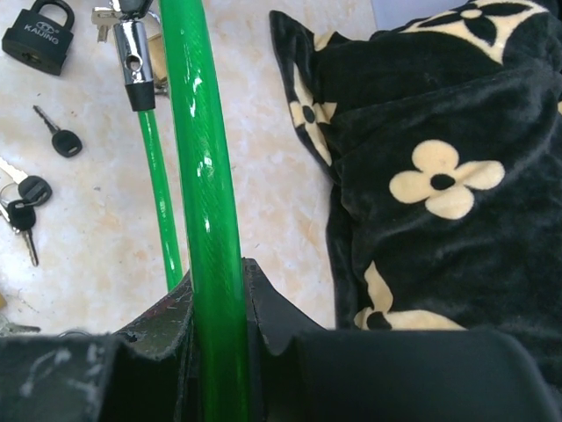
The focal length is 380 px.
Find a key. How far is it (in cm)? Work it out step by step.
Position in the image: (33, 188)
Endpoints: (4, 160), (46, 201)
Apparent span = √((46 - 4)² + (201 - 160)²) = 59 px
Physical span ≈ 5.6 cm
Distance from the camera = focal length × physical span / apparent span = 380 × 5.6 / 59 = 36.1 cm
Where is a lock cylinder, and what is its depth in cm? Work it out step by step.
Position in the image: (129, 31)
Endpoints: (122, 68), (150, 62)
Apparent span = √((150 - 122)² + (68 - 62)²) = 29 px
Physical span ≈ 2.0 cm
Distance from the camera = focal length × physical span / apparent span = 380 × 2.0 / 29 = 26.2 cm
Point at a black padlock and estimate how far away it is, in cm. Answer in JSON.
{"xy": [36, 40], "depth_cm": 37.8}
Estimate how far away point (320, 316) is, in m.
0.515
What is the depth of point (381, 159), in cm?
47.1
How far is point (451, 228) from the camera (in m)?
0.419
